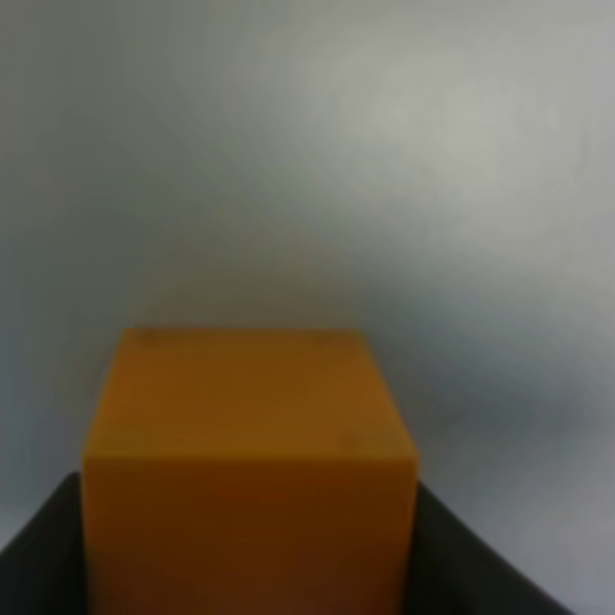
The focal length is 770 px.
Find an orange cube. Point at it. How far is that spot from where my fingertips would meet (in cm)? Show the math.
Where the fingertips would meet: at (243, 501), depth ≈ 12.4 cm
Orange cube: at (247, 463), depth ≈ 9.4 cm
Forward = object depth - fingertip depth = 9.4 - 12.4 = -3.0 cm
Right of the fingertips ≈ 0.0 cm
Down from the fingertips ≈ -1.2 cm
Straight-line distance = √(forward² + right² + down²) = √((-3.0)² + 0.0² + (-1.2)²) = 3.2 cm
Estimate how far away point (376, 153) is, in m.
0.121
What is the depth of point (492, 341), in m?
0.131
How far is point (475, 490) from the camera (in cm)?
14.1
